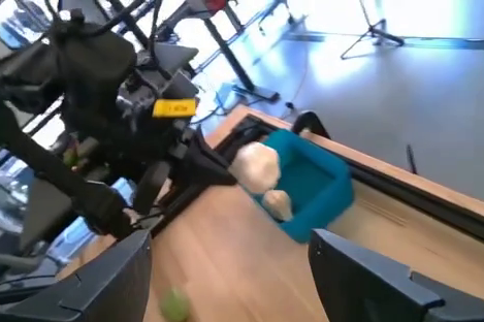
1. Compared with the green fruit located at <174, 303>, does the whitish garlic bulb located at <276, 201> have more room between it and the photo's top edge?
no
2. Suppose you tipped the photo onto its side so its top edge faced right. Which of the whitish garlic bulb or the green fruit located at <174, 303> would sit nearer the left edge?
the green fruit
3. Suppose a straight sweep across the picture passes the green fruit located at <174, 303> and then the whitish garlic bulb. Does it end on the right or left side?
right
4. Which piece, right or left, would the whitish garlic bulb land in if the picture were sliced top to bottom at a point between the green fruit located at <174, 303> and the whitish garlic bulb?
right
